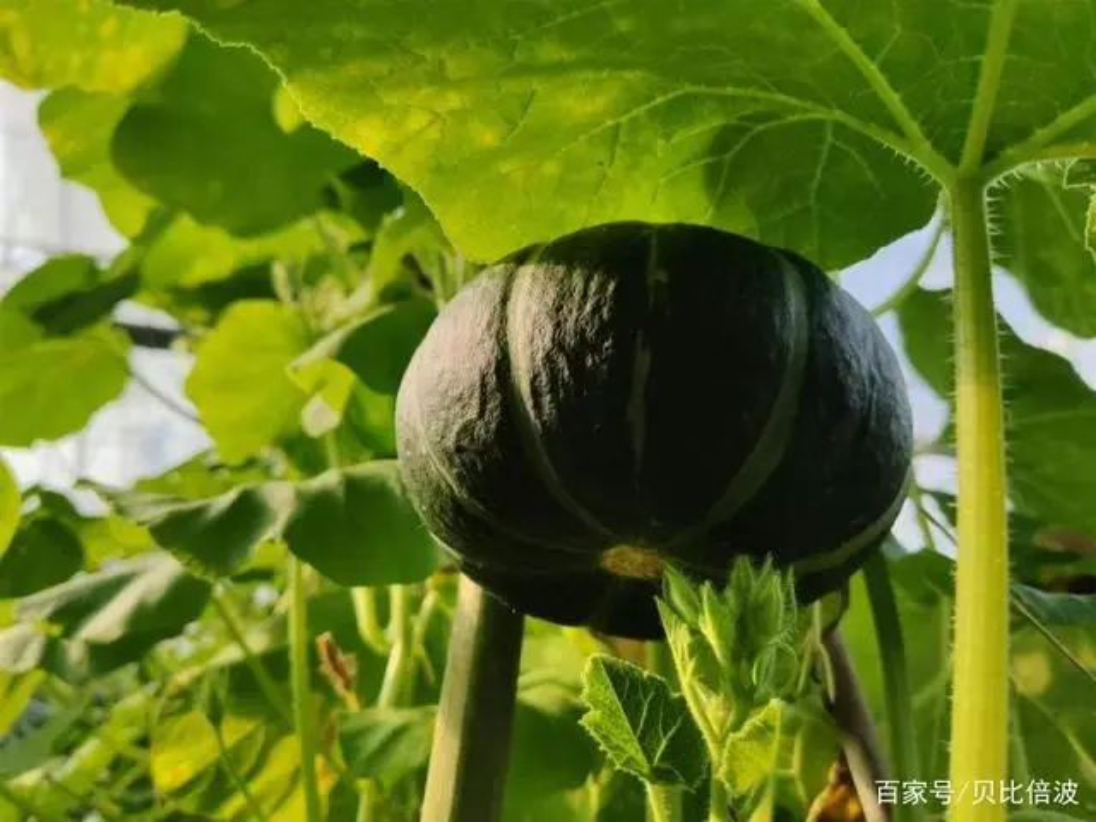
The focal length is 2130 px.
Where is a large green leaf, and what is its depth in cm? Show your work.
Location: (307, 523)
Opposite edges: (115, 502), (430, 536)
Apparent span = sqrt((430 - 115)^2 + (536 - 502)^2) = 317 px
True span ≈ 15.4 cm
Depth = focal length * true span / apparent span = 2130 * 15.4 / 317 = 103.5 cm
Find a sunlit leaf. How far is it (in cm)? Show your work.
Location: (225, 144)
Opposite edges: (136, 103), (321, 190)
Apparent span = sqrt((321 - 136)^2 + (190 - 103)^2) = 204 px
True span ≈ 12.5 cm
Depth = focal length * true span / apparent span = 2130 * 12.5 / 204 = 130.5 cm
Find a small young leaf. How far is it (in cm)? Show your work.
Location: (641, 723)
Opposite edges: (588, 663), (696, 783)
Apparent span = sqrt((696 - 588)^2 + (783 - 663)^2) = 161 px
True span ≈ 5.0 cm
Depth = focal length * true span / apparent span = 2130 * 5.0 / 161 = 66.1 cm
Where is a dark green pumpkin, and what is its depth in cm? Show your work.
Location: (653, 423)
Opposite edges: (401, 434), (905, 408)
Apparent span = sqrt((905 - 401)^2 + (434 - 408)^2) = 505 px
True span ≈ 19.2 cm
Depth = focal length * true span / apparent span = 2130 * 19.2 / 505 = 81.0 cm
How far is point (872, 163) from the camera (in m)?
0.91
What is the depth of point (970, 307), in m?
0.77
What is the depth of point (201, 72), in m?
1.29
